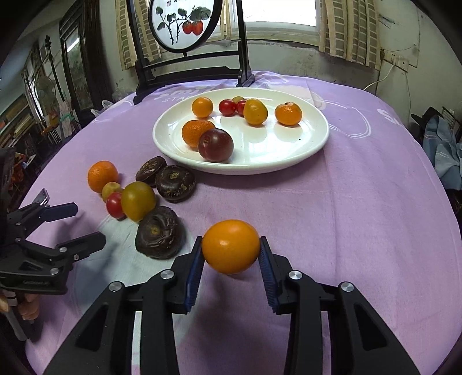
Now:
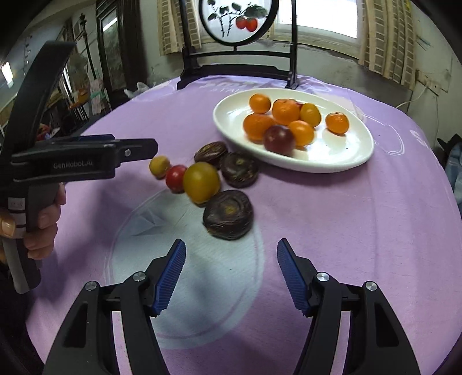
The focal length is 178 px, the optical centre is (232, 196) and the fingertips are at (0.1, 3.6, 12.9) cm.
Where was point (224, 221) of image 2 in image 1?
[150, 243]
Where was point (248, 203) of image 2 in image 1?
[173, 220]
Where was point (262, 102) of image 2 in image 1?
[203, 106]
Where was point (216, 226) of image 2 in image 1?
[146, 247]
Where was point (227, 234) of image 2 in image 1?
[157, 254]
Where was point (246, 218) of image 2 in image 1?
[169, 237]
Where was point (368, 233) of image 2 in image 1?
[326, 233]
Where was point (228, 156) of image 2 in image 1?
[163, 171]
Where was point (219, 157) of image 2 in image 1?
[155, 173]
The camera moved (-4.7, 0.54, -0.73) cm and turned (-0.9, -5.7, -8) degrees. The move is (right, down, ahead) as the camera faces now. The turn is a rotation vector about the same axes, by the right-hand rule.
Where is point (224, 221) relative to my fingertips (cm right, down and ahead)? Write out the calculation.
In image 1: (150, 243)
Lens distortion: too large to triangulate
Depth by eye: about 14.6 cm
Right of the camera = (x - centre x) * depth / focal length = (224 - 232) * 14.6 / 178 = -0.7 cm
Down from the camera = (y - centre y) * depth / focal length = (221 - 196) * 14.6 / 178 = 2.1 cm
Offset = (right, down, depth) - fingertips = (-0.7, 2.1, 14.6) - (0.1, 3.6, 12.9) = (-0.8, -1.5, 1.7) cm
Between the fingers? no
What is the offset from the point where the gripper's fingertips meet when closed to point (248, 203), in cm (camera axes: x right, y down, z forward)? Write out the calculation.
In image 1: (173, 220)
Lens distortion: small
With the camera's turn undone = (173, 220) rotated by (0.9, 5.7, 8) degrees = (190, 210)
Parallax in x = 190 - 248 = -58 px
Pixels from centre = 190 - 232 = -42 px
Depth = (focal length * move right - pixels from centre * move ahead) / parallax = (178 * (-4.7) - (-42) * (-0.73)) / (-58) = (-836.6 - 30.66) / (-58) = -867.26 / (-58) = 15.0 cm
Right of the camera = (x - centre x) * depth / focal length = (248 - 232) * 15.0 / 178 = 1.3 cm
Down from the camera = (y - centre y) * depth / focal length = (203 - 196) * 15.0 / 178 = 0.6 cm
Offset = (right, down, depth) - fingertips = (1.3, 0.6, 15.0) - (0.1, 3.6, 12.9) = (1.2, -3.0, 2.1) cm
Between the fingers? no
